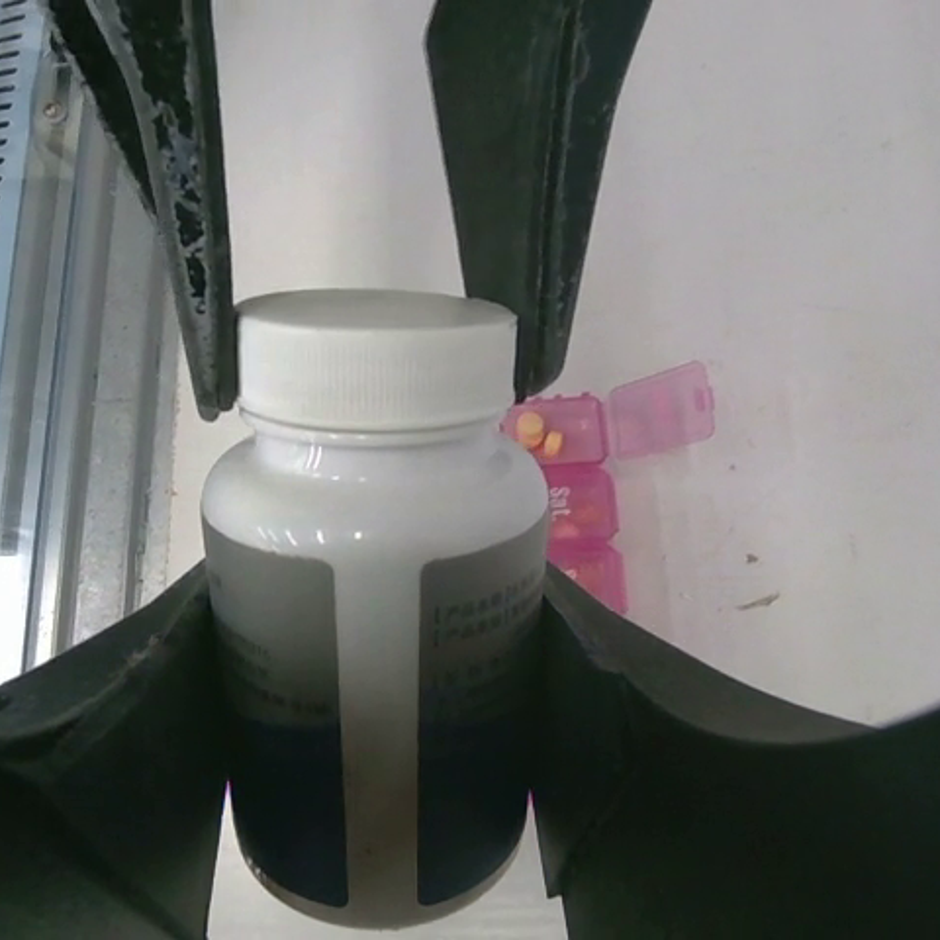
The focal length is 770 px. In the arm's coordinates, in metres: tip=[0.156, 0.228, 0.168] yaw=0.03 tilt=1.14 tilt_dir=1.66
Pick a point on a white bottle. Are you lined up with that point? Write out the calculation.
White bottle: pixel (375, 527)
Spot straight below the gripper: (381, 565)
Error right in the image ≈ 0.009 m
Error up in the image ≈ -0.004 m
Image right, in the arm's axes = (cos(yaw), sin(yaw)) = (cos(0.03), sin(0.03)) = (1.000, 0.030)
Image up, in the arm's axes = (-sin(yaw), cos(yaw)) = (-0.030, 1.000)
Move = error right × image right + error up × image up = 0.009 × (1.000, 0.030) + (-0.004) × (-0.030, 1.000) = (0.009, -0.004) m
Goal = tip + move = (0.156, 0.228) + (0.009, -0.004) = (0.165, 0.224) m
Length of the move = √(0.009² + (-0.004)²) = 0.010 m
Lined up (within 0.02 m)? 0.010 < 0.02, so yes
